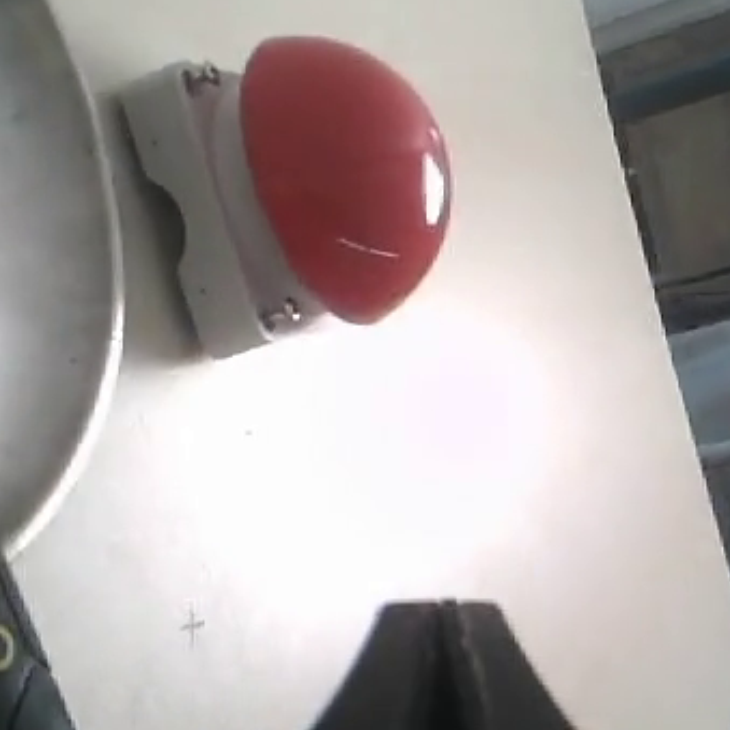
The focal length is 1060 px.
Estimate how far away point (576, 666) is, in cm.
55.9
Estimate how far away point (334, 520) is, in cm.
37.1
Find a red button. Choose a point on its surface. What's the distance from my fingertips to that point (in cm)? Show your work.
Where the fingertips would meet: pixel (450, 678), depth ≈ 12.0 cm
Red button: pixel (341, 136), depth ≈ 30.0 cm
Forward = object depth - fingertip depth = 30.0 - 12.0 = 18.0 cm
Right of the fingertips ≈ -2.8 cm
Down from the fingertips ≈ -10.5 cm
Total distance = √(forward² + right² + down²) = √(18.0² + (-2.8)² + (-10.5)²) = 21.0 cm
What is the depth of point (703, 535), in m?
0.913
